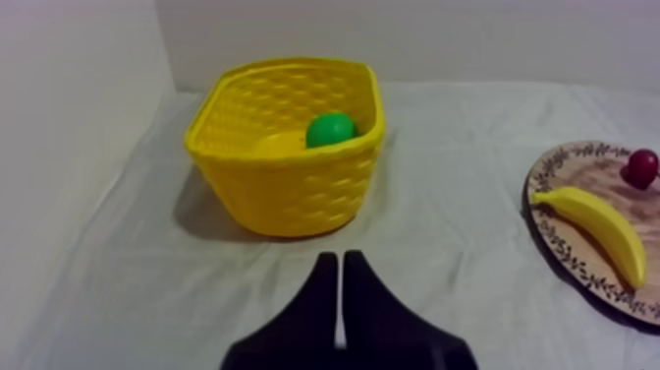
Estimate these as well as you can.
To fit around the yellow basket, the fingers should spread 181 mm.
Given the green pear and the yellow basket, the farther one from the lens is the green pear.
